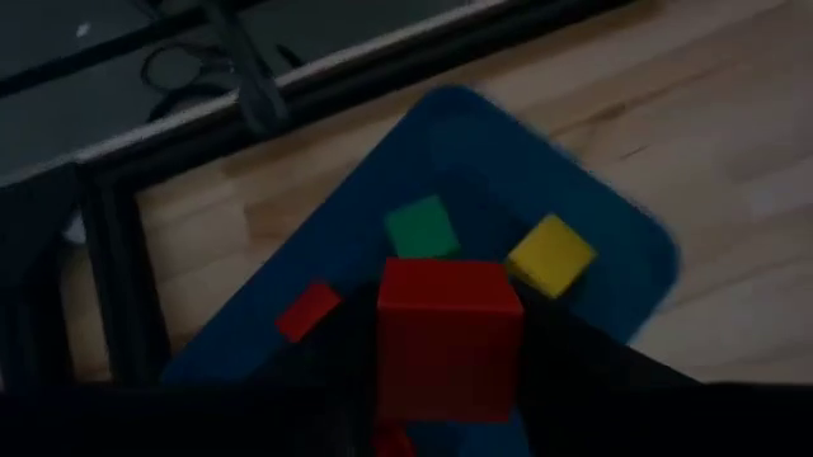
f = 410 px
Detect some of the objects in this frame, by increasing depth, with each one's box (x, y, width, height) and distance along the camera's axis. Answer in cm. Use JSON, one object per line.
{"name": "yellow cube", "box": [507, 215, 89, 83], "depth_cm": 17.4}
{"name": "green cube", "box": [386, 195, 74, 63], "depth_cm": 20.0}
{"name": "blue tray", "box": [164, 86, 514, 370], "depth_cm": 20.9}

